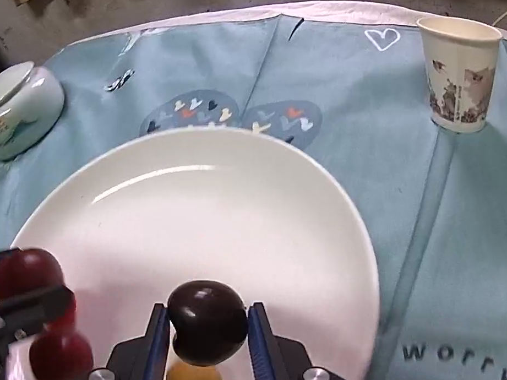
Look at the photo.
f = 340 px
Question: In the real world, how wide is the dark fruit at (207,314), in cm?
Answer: around 2.6 cm

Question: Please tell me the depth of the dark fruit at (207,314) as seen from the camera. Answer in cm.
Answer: around 11.4 cm

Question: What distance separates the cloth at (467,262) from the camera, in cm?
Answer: around 16.0 cm

